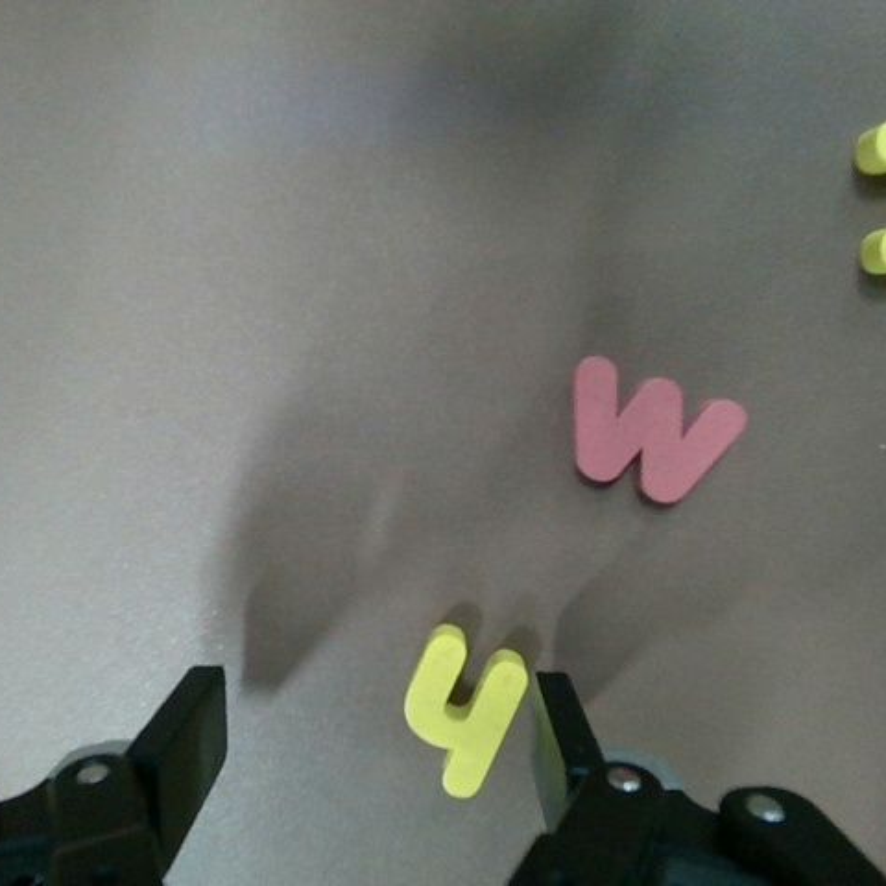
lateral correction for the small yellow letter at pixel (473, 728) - right: 2.1 cm
